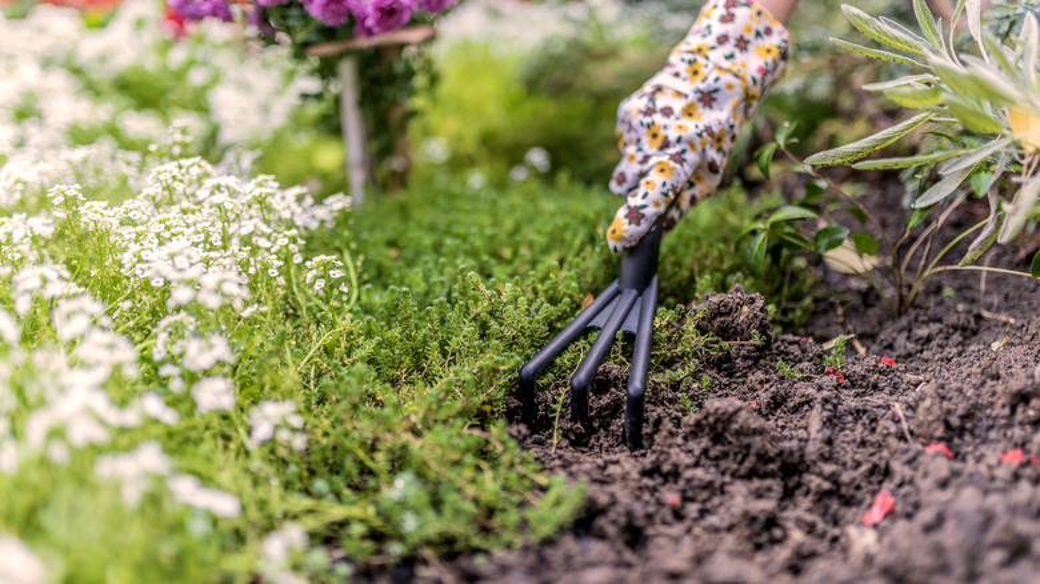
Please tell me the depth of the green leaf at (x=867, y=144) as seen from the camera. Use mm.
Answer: 655
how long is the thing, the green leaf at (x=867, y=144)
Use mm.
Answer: 95
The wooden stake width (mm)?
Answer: 23
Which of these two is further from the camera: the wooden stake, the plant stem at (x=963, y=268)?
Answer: wooden stake
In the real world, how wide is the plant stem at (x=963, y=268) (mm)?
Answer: 3
